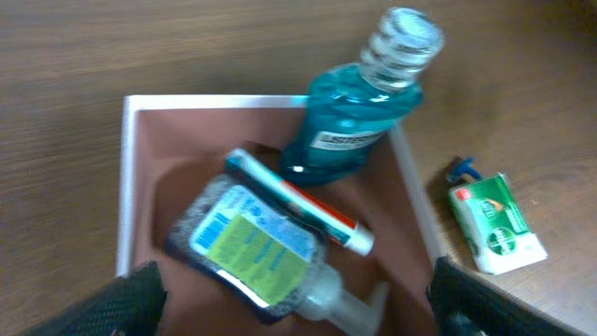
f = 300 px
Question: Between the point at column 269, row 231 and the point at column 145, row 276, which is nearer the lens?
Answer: the point at column 145, row 276

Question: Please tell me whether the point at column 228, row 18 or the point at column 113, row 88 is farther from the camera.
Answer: the point at column 228, row 18

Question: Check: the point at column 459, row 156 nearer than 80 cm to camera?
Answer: yep

